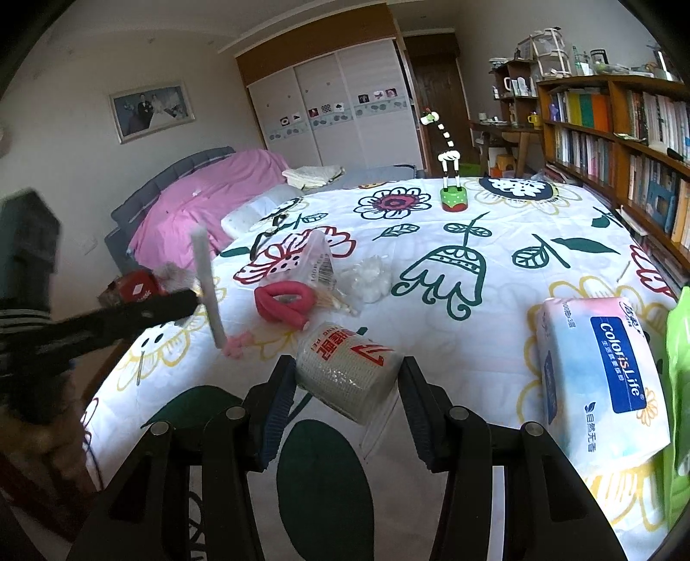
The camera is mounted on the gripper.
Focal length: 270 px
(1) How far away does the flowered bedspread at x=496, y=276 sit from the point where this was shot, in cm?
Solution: 24.8cm
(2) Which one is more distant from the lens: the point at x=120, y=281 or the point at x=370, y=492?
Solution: the point at x=120, y=281
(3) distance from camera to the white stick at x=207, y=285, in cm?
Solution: 15.8cm
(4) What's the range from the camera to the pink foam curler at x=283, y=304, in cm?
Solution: 27.0cm
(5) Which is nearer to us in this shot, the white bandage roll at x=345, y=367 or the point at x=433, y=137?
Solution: the white bandage roll at x=345, y=367
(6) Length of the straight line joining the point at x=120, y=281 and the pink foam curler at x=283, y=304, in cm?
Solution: 192.1cm
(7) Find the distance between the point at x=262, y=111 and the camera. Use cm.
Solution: 316.6cm
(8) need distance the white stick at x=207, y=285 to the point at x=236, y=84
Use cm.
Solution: 423.4cm
